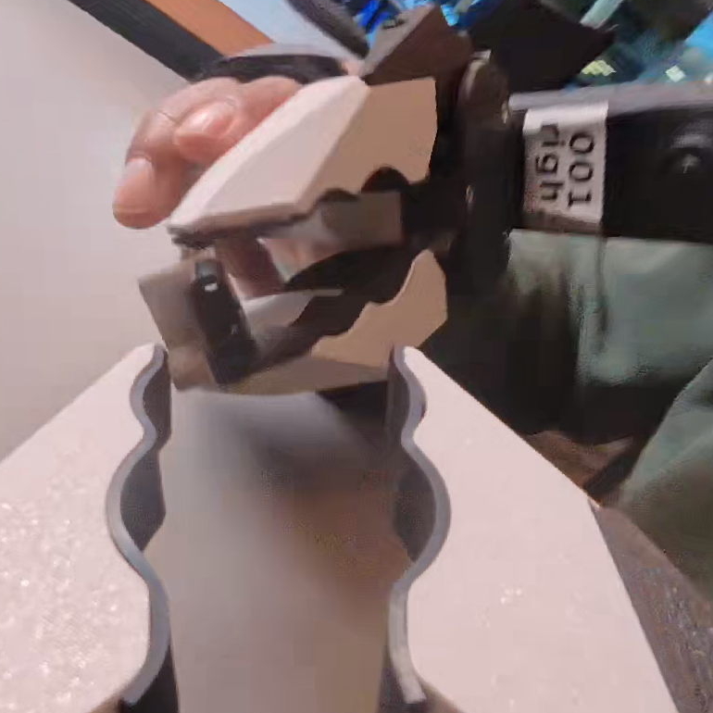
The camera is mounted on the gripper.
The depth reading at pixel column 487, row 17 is 126 cm.
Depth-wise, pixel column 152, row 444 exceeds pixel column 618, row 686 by 3 cm.
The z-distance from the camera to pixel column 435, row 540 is 9 cm.
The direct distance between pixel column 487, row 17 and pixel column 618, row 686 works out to 133 cm.
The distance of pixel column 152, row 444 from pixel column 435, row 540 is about 4 cm.
